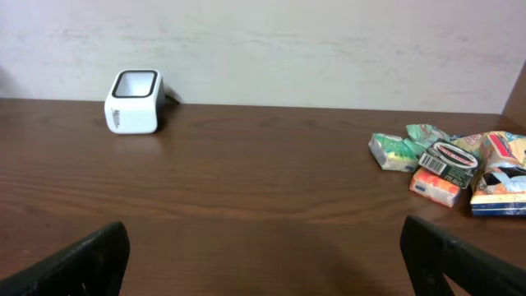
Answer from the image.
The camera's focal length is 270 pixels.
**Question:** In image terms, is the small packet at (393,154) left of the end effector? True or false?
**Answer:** False

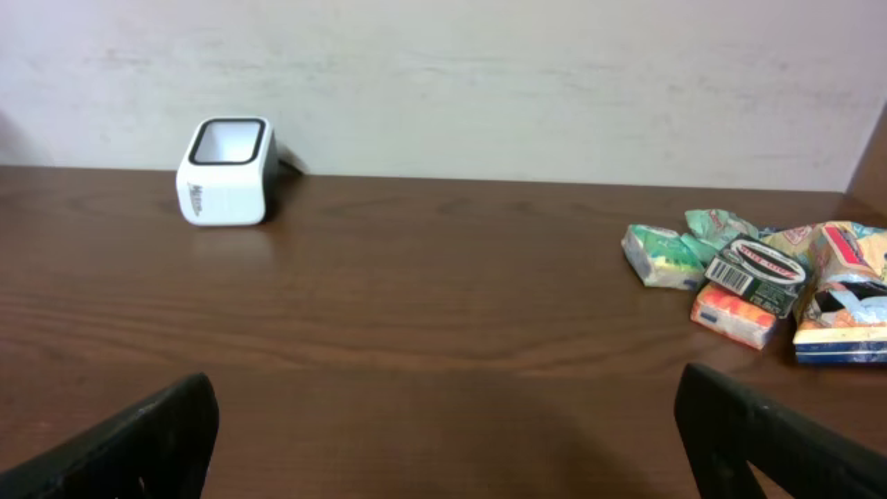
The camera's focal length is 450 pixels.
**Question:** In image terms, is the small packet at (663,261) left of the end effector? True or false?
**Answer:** False

